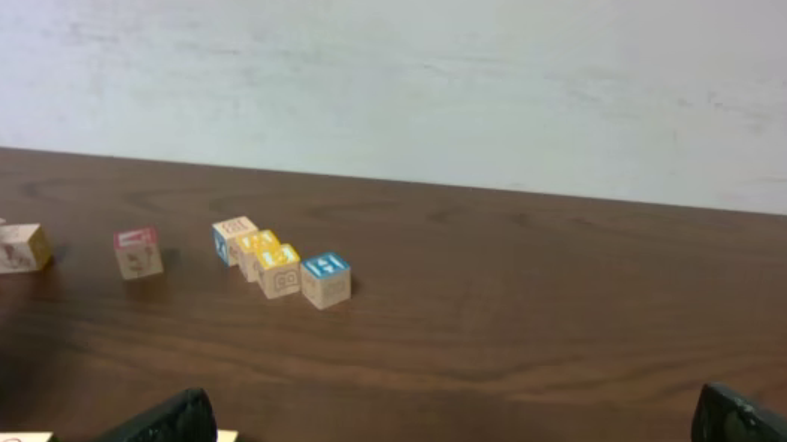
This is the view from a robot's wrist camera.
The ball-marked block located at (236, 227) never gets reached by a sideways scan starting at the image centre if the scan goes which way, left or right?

Right

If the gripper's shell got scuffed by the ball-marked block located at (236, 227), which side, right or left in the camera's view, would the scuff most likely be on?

Left

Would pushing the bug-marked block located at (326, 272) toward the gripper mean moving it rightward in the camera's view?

Yes

